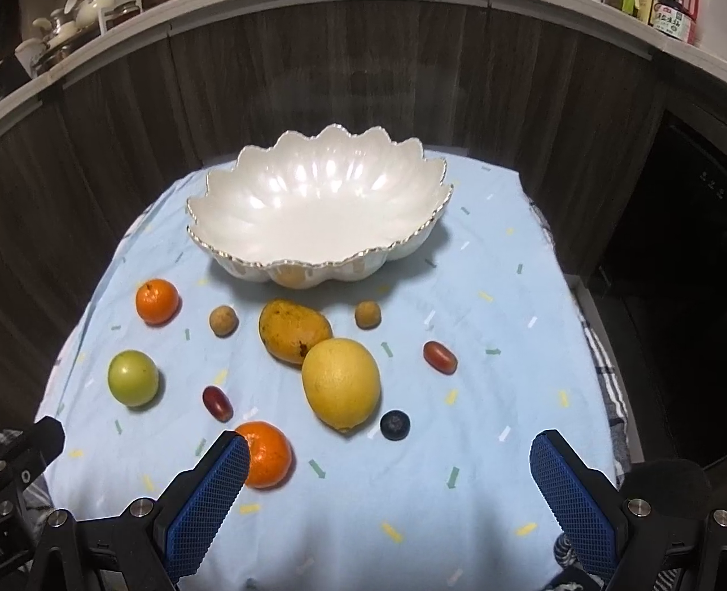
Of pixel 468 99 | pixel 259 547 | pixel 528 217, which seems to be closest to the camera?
pixel 259 547

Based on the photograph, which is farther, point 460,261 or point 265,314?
point 460,261

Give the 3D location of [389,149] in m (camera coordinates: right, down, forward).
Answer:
(0.031, -0.189, 0.422)

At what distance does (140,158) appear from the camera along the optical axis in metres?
0.661

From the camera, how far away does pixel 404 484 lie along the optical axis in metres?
0.205

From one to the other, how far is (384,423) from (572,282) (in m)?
0.890

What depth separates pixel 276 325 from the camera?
26.6cm

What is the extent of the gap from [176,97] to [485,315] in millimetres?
713

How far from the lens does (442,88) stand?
55.5 centimetres

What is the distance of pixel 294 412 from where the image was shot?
246 millimetres

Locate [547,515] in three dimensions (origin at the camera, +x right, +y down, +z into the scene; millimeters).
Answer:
(124, 148, 177)

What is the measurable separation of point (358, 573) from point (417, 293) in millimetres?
238

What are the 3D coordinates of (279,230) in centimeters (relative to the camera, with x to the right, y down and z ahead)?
(-9.7, -7.7, 39.2)

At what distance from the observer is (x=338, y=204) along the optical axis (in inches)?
16.56

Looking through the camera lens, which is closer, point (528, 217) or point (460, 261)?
point (460, 261)

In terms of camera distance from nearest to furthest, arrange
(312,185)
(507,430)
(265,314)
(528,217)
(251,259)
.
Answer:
1. (507,430)
2. (265,314)
3. (251,259)
4. (528,217)
5. (312,185)

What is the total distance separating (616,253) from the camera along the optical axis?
0.688 meters

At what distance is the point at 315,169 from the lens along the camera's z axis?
446 mm

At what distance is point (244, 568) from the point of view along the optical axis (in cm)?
16.6

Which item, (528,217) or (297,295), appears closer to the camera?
(297,295)

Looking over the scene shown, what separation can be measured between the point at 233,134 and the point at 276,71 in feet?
0.544

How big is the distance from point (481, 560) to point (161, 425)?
0.262m

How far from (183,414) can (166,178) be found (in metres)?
0.684
